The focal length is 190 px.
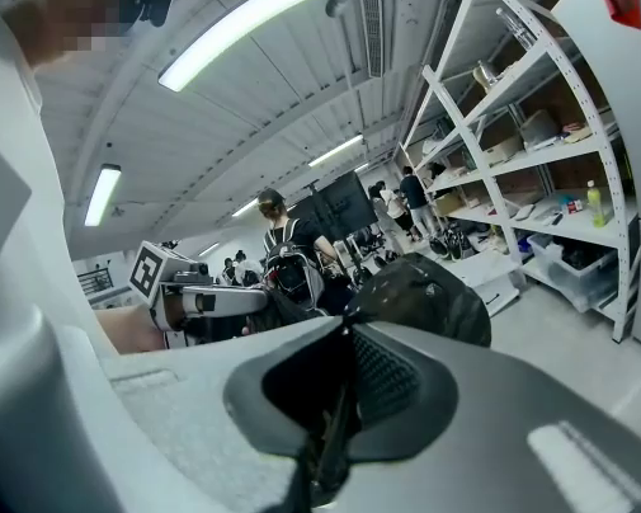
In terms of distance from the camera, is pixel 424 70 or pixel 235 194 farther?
pixel 235 194

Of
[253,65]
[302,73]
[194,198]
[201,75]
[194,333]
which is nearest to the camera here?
[194,333]

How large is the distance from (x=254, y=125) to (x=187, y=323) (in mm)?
2954

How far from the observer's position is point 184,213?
3.669m

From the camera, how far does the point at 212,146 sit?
91.23 inches

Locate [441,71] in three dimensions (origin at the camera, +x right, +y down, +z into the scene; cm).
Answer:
(86.4, -132.6, 82.3)

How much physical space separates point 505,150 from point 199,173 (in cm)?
406.7

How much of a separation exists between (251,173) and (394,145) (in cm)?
396.4

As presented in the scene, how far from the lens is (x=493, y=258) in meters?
1.288

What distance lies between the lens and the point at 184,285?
207 mm

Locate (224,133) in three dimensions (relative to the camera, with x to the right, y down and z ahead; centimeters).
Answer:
(-138.3, -163.1, 217.5)

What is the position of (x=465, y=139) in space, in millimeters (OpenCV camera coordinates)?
(1147, -905, 1074)

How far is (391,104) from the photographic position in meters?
3.104

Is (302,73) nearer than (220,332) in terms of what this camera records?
No

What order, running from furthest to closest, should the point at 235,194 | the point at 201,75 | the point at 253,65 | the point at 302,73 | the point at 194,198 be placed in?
the point at 235,194 → the point at 194,198 → the point at 302,73 → the point at 253,65 → the point at 201,75

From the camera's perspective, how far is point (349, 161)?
4.956 metres

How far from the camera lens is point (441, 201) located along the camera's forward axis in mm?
2320

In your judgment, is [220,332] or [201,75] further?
[201,75]

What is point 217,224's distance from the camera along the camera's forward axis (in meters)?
4.893

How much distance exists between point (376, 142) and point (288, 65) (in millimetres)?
3743

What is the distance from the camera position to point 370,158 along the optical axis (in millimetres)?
4822

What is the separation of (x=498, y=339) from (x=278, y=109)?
344.9cm

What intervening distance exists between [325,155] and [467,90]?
284.1 centimetres
